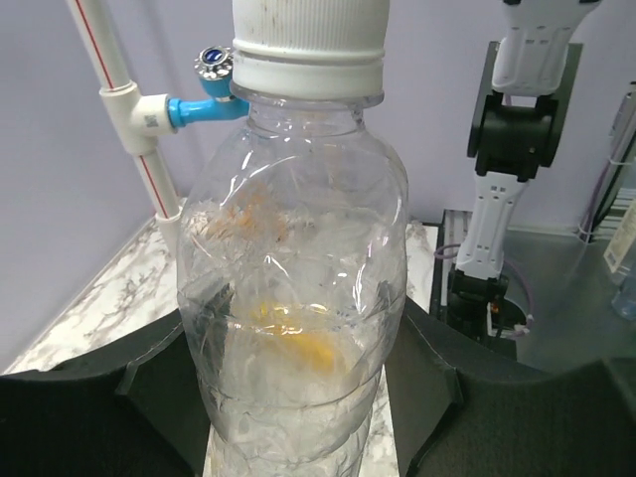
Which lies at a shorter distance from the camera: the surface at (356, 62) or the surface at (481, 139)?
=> surface at (356, 62)
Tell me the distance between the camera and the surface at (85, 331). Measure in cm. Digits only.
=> 75.0
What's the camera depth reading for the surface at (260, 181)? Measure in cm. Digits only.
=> 8.3
